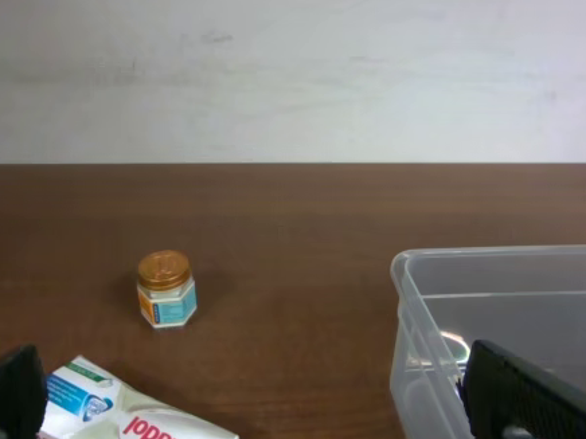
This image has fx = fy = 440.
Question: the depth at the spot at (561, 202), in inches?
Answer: 22.1

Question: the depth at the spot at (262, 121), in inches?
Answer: 23.7

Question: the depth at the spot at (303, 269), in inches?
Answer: 16.4

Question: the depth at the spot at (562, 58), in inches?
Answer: 23.3

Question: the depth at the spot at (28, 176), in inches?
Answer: 22.2

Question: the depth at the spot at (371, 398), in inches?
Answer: 11.7

